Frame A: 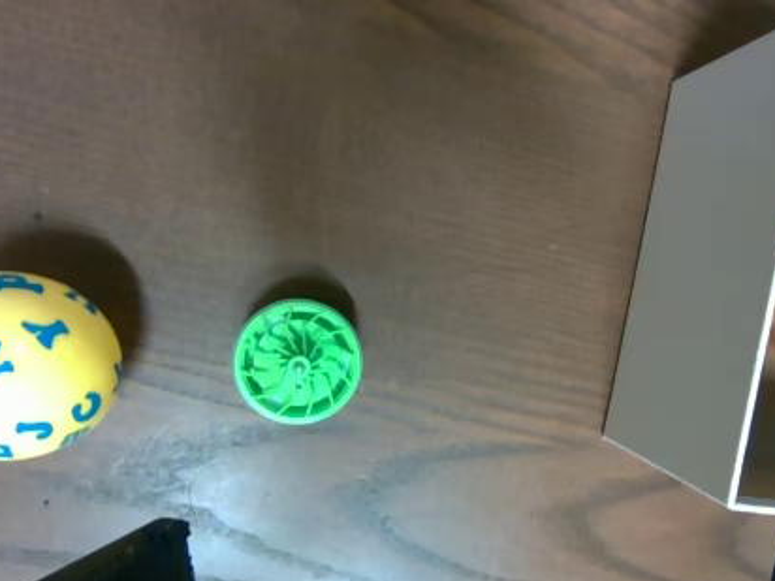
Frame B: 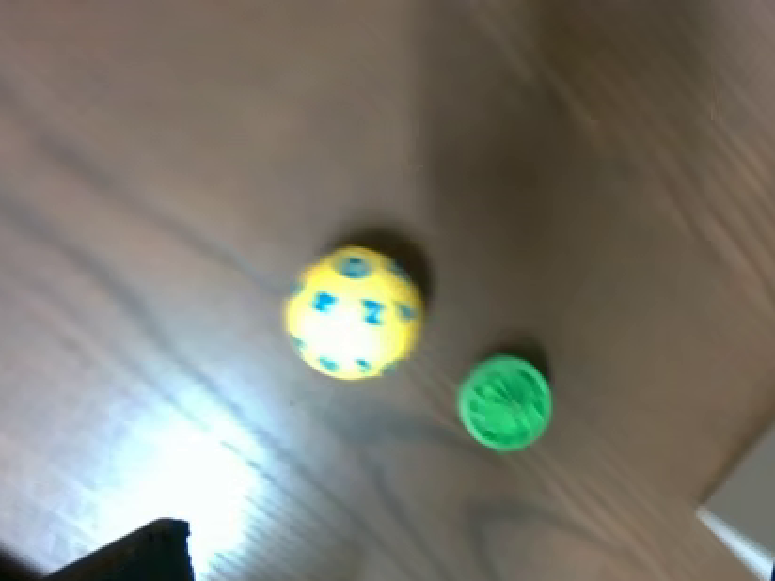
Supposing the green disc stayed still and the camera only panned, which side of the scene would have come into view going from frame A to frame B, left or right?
left
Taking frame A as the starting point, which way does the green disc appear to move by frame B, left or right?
right
